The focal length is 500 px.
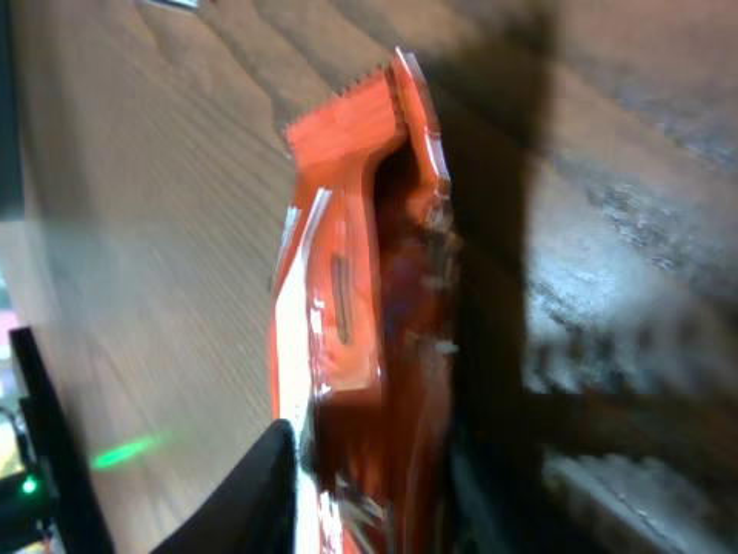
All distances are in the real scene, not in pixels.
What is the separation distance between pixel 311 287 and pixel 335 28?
5.8 centimetres

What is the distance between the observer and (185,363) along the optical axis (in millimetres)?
201

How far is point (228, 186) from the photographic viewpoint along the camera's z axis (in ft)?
0.495

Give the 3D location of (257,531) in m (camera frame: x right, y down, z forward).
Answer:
(-0.015, 0.033, 0.065)

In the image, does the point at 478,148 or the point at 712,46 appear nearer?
the point at 712,46

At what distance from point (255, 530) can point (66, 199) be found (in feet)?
1.030

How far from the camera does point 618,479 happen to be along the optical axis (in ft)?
0.246

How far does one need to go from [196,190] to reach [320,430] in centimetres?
11.3

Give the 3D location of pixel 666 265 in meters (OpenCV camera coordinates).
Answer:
(0.039, -0.002, 0.065)

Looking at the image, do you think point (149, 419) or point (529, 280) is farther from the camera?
point (149, 419)

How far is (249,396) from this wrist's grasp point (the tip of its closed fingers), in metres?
0.077

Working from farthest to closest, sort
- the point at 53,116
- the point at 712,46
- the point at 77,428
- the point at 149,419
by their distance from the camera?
the point at 77,428, the point at 53,116, the point at 149,419, the point at 712,46

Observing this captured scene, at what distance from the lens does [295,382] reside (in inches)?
3.54

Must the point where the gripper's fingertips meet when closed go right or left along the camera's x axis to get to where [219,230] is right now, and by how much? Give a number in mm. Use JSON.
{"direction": "left", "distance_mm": 47}

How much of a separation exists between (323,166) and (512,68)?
0.035 m

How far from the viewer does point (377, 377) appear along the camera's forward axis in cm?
7.6

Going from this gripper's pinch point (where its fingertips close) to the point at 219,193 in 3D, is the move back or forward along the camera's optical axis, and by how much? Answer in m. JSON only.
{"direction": "forward", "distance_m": 0.061}

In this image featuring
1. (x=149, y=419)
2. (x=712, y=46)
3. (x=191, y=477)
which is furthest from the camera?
(x=149, y=419)

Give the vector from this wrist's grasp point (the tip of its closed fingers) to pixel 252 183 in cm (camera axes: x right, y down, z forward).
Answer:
(-3.2, -6.1, 4.5)

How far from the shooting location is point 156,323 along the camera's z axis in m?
0.221

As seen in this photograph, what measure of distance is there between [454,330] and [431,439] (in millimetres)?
23

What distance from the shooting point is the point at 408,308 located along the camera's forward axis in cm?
7.8

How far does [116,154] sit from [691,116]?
8.99 inches

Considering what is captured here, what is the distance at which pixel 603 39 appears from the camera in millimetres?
67

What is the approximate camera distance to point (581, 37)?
0.225 feet

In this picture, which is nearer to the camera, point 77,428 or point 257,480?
point 257,480

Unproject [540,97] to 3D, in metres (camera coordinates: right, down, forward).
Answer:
(0.026, -0.027, 0.075)
